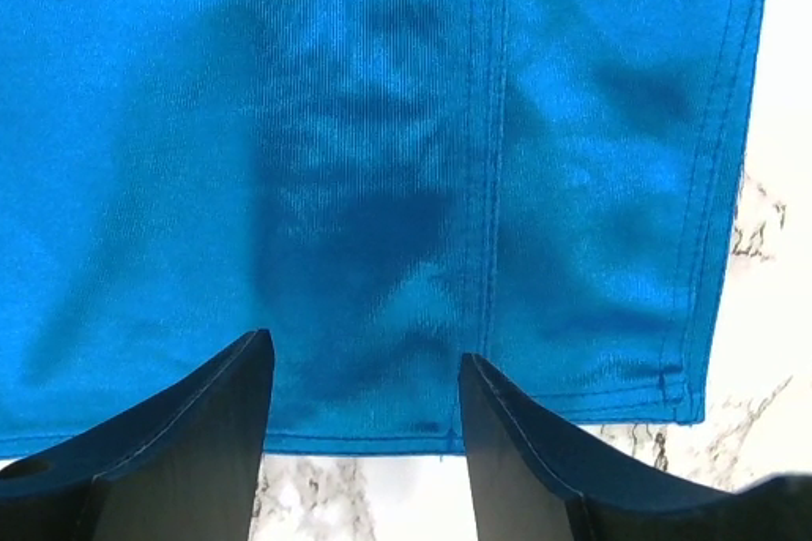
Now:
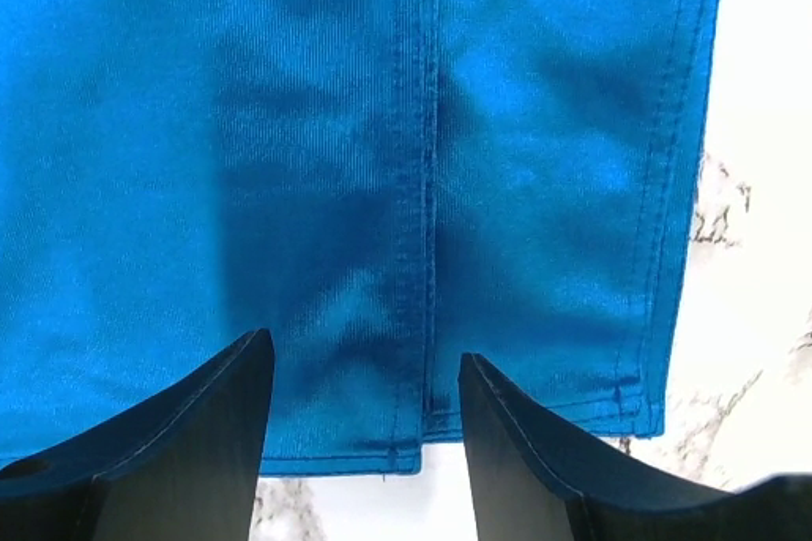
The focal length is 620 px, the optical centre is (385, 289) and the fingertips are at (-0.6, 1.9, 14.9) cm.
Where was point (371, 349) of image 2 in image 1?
[434, 335]
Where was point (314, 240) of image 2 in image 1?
[386, 234]
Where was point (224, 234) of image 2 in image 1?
[305, 228]
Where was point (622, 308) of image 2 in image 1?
[667, 300]
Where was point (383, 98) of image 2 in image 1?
[455, 105]
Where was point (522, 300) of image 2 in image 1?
[575, 291]
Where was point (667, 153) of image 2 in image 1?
[712, 157]
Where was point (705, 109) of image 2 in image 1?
[748, 117]
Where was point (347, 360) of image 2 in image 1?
[412, 345]
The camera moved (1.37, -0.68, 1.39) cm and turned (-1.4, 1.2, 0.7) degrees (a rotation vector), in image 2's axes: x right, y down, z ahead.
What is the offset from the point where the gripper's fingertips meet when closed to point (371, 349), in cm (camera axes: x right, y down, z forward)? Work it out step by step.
Same point in image 1: (434, 335)
Lens distortion: small
Corrected for the turn = (434, 335) rotated by (1.4, -1.2, -0.7) degrees = (421, 319)
Disparity in x = 421 - 371 = 50 px
Pixels from centre = 421 - 385 = 36 px
Depth = (focal length × move right - pixels from centre × move ahead) / disparity = (620 × 1.37 - 36 × 1.39) / 50 = (849.4 - 50.04) / 50 = 799.36 / 50 = 16.0 cm
Right of the camera = (x - centre x) × depth / focal length = (371 - 385) × 16.0 / 620 = -0.4 cm
Down from the camera = (y - centre y) × depth / focal length = (349 - 289) × 16.0 / 620 = 1.5 cm
Offset = (right, down, depth) - fingertips = (-0.4, 1.5, 16.0) - (-0.6, 1.9, 14.9) = (0.2, -0.4, 1.1) cm
Is that point where the fingertips would close? maybe
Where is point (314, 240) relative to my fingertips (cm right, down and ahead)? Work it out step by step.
Same point in image 1: (386, 234)
Lens distortion: small
Corrected for the turn = (386, 234) rotated by (1.4, -1.2, -0.7) degrees = (372, 219)
Disparity in x = 372 - 314 = 58 px
Pixels from centre = 372 - 385 = -13 px
Depth = (focal length × move right - pixels from centre × move ahead) / disparity = (620 × 1.37 - (-13) × 1.39) / 58 = (849.4 - (-18.07)) / 58 = 867.47 / 58 = 15.0 cm
Right of the camera = (x - centre x) × depth / focal length = (314 - 385) × 15.0 / 620 = -1.7 cm
Down from the camera = (y - centre y) × depth / focal length = (240 - 289) × 15.0 / 620 = -1.2 cm
Offset = (right, down, depth) - fingertips = (-1.7, -1.2, 15.0) - (-0.6, 1.9, 14.9) = (-1.1, -3.1, 0.1) cm
Is that point where the fingertips would close? no
